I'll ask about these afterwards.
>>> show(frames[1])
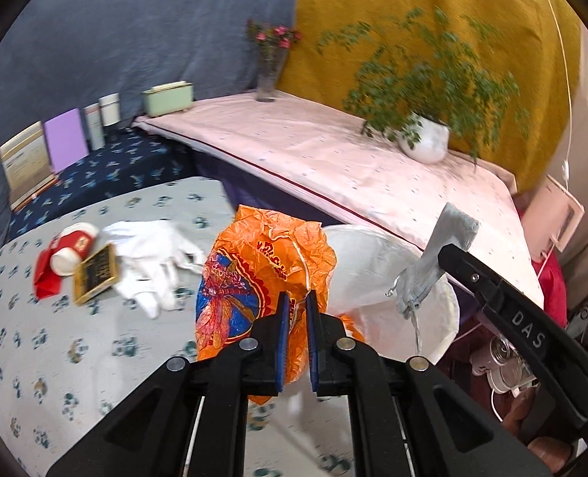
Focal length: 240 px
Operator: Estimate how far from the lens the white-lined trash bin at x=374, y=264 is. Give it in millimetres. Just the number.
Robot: 406
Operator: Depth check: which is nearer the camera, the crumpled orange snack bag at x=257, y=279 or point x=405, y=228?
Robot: crumpled orange snack bag at x=257, y=279
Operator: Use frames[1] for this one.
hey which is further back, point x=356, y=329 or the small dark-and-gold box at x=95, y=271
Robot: point x=356, y=329
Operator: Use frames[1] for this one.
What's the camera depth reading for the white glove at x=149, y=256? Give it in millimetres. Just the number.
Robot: 250
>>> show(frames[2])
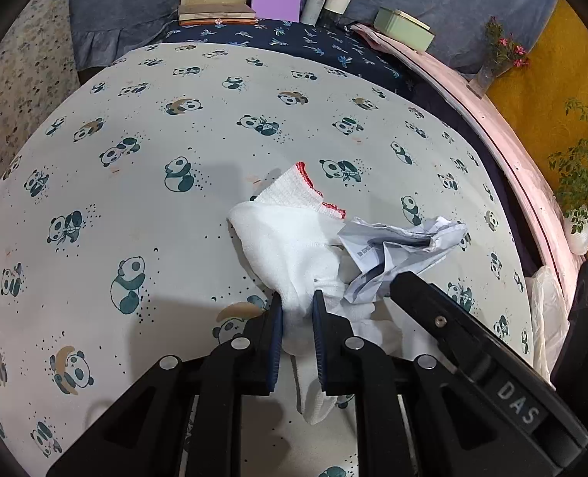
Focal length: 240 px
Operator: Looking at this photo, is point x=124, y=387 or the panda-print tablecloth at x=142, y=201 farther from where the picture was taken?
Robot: panda-print tablecloth at x=142, y=201
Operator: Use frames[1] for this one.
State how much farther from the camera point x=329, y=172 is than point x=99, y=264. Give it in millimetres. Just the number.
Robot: 216
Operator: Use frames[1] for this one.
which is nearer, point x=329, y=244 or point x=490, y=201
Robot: point x=329, y=244
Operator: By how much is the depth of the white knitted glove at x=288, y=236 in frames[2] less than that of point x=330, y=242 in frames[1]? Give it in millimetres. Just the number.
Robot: 249
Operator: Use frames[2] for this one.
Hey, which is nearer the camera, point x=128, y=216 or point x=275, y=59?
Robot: point x=128, y=216
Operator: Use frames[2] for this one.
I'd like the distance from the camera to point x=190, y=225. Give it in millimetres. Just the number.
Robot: 133
